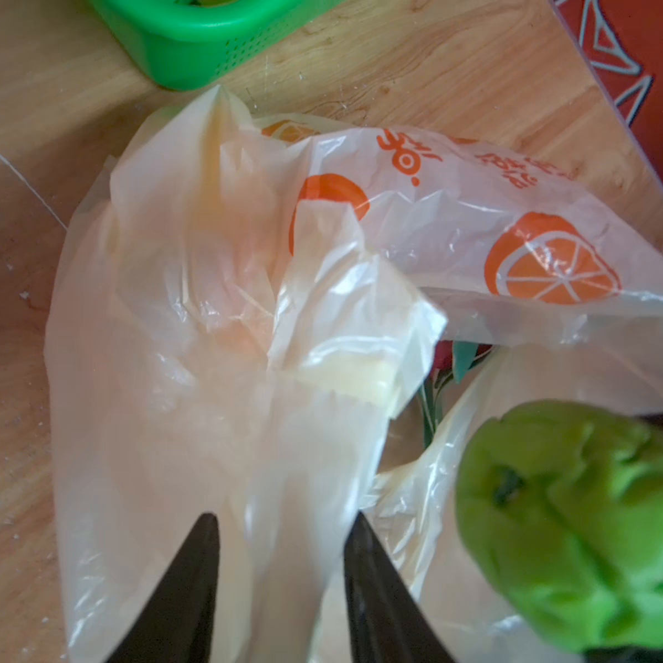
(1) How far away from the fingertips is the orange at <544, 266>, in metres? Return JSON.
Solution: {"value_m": 0.160}
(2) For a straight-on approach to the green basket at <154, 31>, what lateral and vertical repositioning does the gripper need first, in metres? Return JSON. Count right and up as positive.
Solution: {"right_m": -0.059, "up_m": 0.124}
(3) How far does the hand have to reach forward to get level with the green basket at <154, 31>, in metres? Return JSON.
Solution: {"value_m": 0.163}
